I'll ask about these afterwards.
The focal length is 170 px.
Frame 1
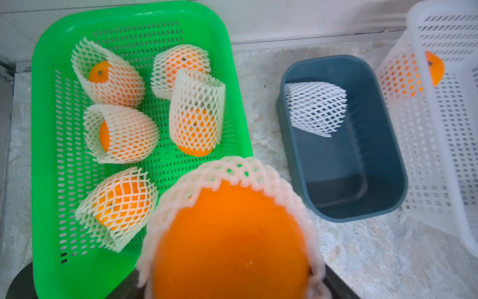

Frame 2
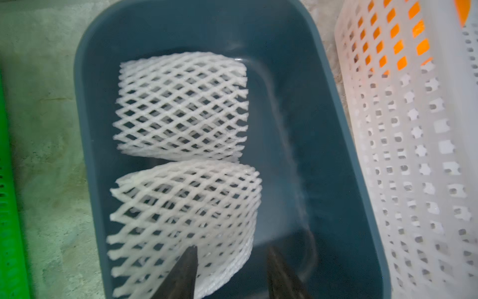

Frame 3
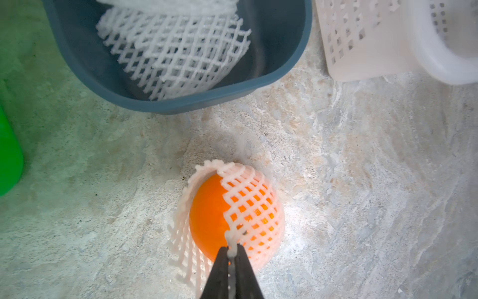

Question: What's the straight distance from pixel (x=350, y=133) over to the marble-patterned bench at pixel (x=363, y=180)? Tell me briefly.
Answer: Roughly 58 millimetres in a straight line.

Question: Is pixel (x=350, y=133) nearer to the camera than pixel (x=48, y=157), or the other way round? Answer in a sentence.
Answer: Pixel (x=48, y=157) is nearer the lens.

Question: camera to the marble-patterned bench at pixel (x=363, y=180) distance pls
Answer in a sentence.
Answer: The camera is 203 millimetres from the marble-patterned bench at pixel (x=363, y=180).

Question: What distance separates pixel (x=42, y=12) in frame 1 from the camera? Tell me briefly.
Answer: 259 millimetres.

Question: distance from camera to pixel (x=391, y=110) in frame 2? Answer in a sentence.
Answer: Pixel (x=391, y=110) in frame 2 sits about 123 millimetres away.

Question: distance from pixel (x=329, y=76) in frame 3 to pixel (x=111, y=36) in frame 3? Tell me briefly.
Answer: Looks like 212 millimetres.

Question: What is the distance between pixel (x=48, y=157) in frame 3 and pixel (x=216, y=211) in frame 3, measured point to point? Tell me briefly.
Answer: 158 millimetres or so.

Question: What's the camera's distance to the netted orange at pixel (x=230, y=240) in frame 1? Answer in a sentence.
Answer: Its depth is about 70 millimetres.

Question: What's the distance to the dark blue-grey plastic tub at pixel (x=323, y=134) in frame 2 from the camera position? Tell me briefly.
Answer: Approximately 121 millimetres.

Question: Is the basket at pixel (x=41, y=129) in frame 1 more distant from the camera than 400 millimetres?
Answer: No

